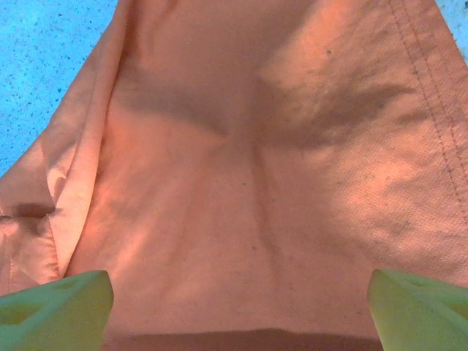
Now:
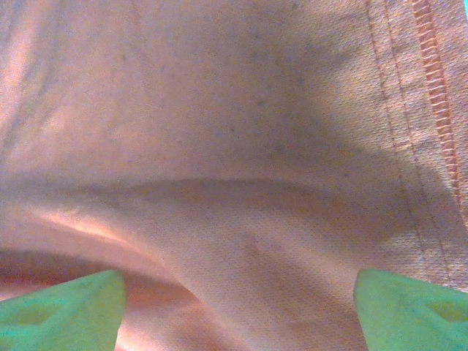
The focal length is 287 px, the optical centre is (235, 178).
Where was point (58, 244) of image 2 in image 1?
hidden
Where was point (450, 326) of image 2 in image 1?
on the gripper
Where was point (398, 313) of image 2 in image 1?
on the gripper
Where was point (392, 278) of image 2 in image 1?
on the gripper
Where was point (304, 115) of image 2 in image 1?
[317, 222]
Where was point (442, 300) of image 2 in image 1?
on the gripper
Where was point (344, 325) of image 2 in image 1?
out of view
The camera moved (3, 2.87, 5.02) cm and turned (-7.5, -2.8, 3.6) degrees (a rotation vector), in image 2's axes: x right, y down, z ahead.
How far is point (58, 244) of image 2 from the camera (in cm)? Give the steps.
Match in image 1: hidden, so can't triangulate
Estimated depth ≈ 19.4 cm
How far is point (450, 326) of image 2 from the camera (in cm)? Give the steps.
Match in image 1: it moves with the camera, so can't triangulate
Estimated depth ≈ 5.9 cm
